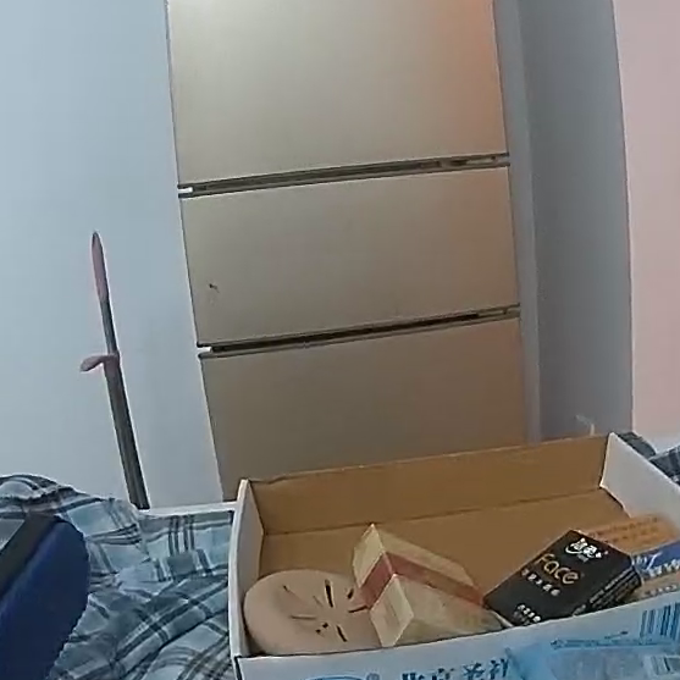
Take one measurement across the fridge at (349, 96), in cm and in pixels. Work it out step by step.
Real size ~ 50.8 cm
Opposite edges: (173, 113), (498, 82)
Apparent size = sqrt((498 - 173)**2 + (113 - 82)**2) = 326 px
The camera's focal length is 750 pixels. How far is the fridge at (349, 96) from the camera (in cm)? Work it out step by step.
Depth = focal length * real size / apparent size = 750 * 50.8 / 326 = 116.9 cm
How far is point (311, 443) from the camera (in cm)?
117.7
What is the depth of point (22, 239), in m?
1.499
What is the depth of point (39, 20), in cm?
143.5
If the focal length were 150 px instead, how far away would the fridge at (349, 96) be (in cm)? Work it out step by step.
Depth = focal length * real size / apparent size = 150 * 50.8 / 326 = 23.4 cm
